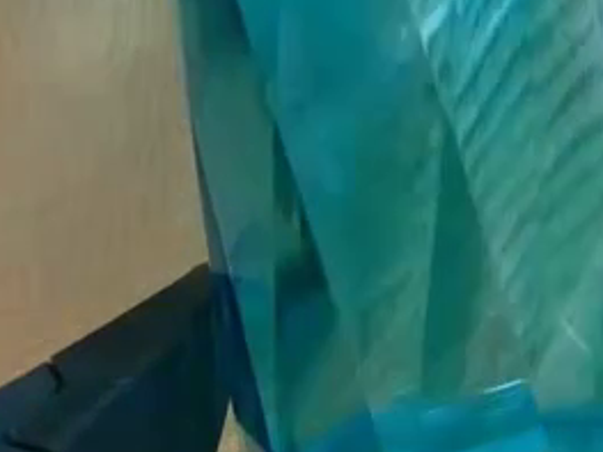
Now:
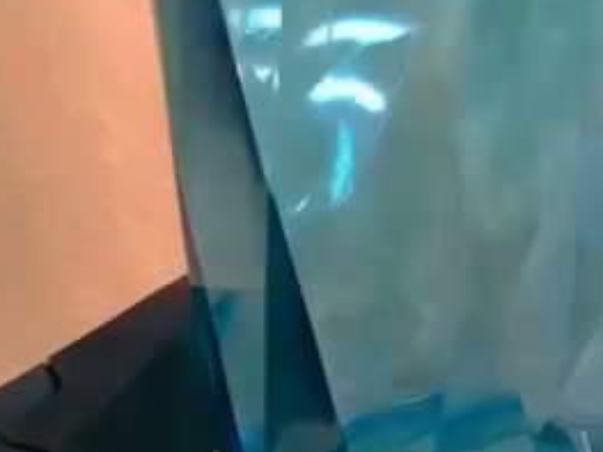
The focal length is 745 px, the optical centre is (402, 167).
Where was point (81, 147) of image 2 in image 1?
out of view
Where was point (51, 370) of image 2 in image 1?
on the gripper
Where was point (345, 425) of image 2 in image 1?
moved
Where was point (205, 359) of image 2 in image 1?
on the gripper
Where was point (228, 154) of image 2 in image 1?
moved
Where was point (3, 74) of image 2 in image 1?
out of view
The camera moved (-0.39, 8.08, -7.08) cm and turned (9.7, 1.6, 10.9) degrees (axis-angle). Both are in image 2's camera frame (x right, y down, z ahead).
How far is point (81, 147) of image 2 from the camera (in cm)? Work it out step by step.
Same point in image 1: out of view, so can't triangulate
Estimated depth ≈ 19.4 cm
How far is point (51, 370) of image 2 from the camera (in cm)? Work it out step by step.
Same point in image 1: it moves with the camera, so can't triangulate
Estimated depth ≈ 7.2 cm
